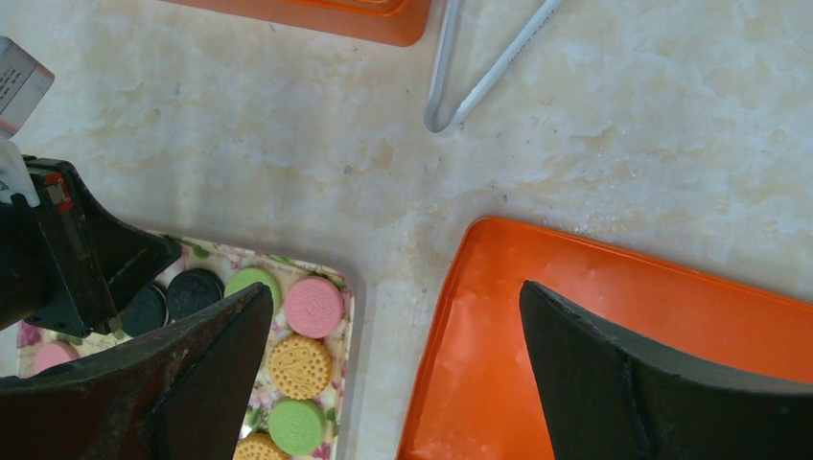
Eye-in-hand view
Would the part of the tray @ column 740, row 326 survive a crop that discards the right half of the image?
no
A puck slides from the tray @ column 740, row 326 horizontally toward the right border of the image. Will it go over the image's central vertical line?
no
